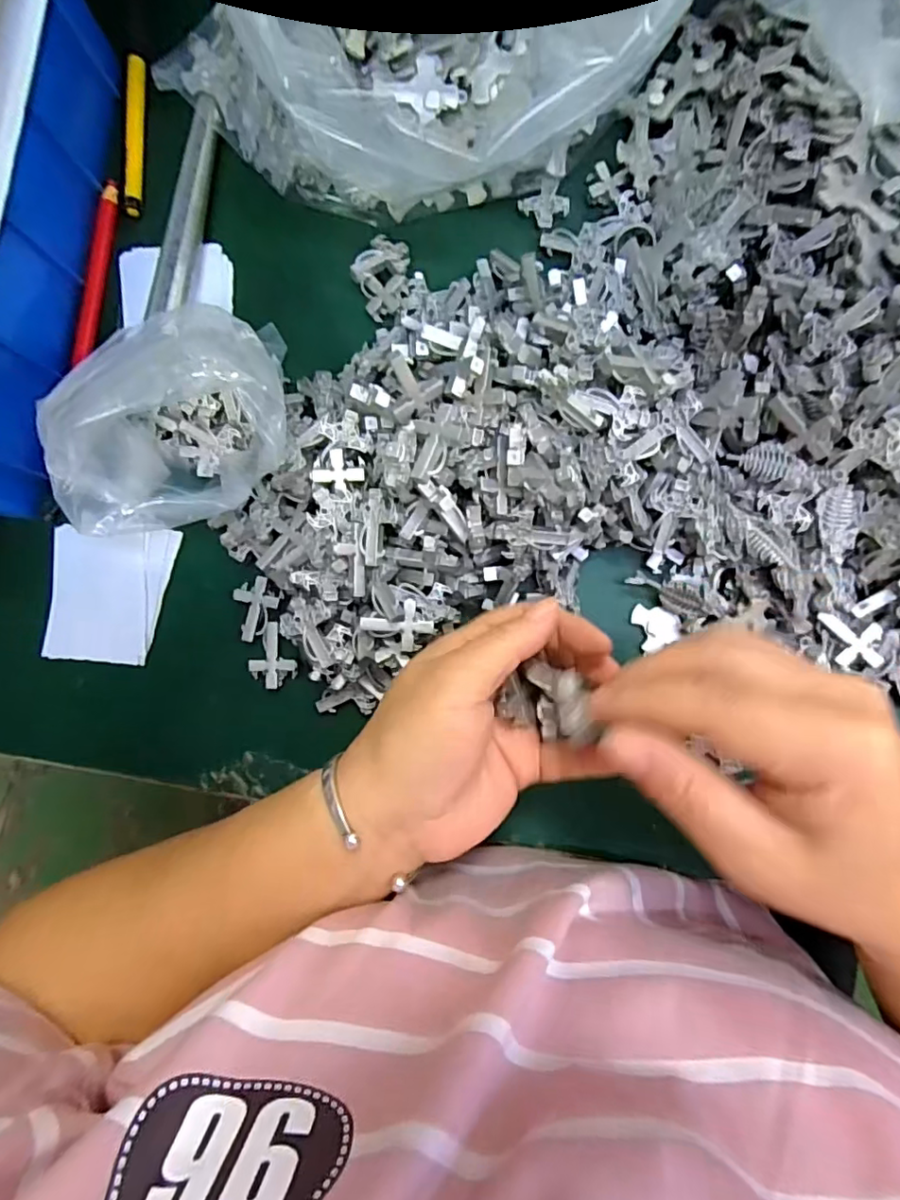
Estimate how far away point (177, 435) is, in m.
0.237
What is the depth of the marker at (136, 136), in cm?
32.4
